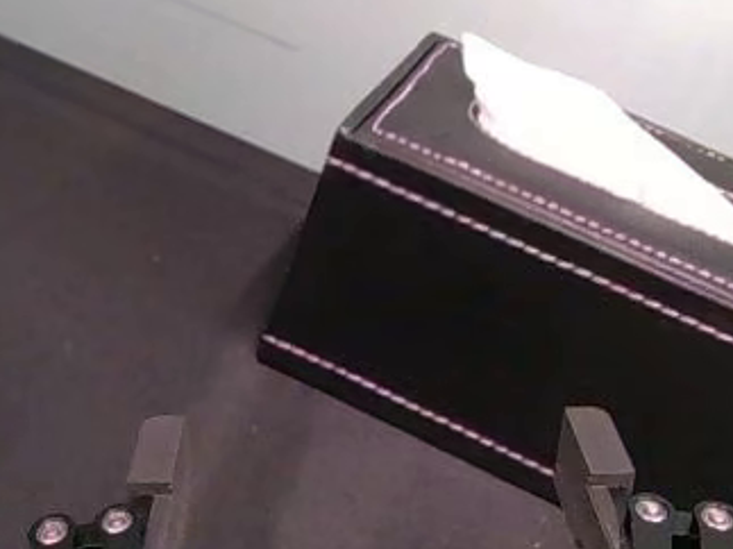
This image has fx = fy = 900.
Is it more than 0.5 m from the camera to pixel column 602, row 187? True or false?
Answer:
False.
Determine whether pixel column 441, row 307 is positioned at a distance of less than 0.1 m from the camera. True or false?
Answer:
False.
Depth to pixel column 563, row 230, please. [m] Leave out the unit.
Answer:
0.261
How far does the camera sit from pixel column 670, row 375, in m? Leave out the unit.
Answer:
0.272
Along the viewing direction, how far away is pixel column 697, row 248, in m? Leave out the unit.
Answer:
0.283
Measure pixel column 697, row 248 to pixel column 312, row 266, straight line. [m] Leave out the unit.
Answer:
0.121
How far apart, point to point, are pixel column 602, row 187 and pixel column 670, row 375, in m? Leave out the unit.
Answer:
0.065
